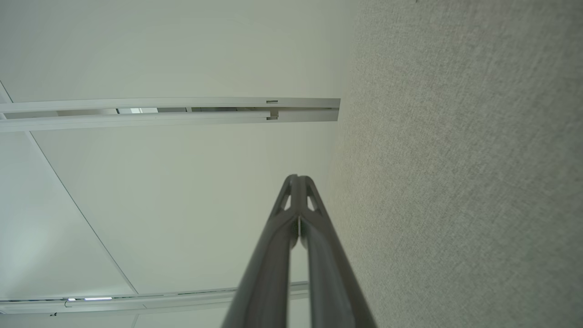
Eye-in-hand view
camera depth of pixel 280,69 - 465 mm
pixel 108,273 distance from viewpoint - 748 mm
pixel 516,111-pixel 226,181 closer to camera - pixel 516,111
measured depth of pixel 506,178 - 118 mm
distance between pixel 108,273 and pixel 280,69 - 881 mm
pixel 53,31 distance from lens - 394 mm
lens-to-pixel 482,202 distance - 132 mm
